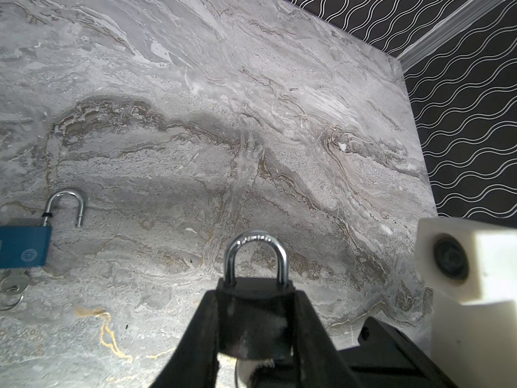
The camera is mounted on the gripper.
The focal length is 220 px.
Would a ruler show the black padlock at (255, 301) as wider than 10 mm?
yes
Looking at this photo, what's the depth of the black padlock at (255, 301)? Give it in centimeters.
8.2
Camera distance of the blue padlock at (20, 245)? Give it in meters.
0.196
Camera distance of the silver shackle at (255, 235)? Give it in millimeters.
88
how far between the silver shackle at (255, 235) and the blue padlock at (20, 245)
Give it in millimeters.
242
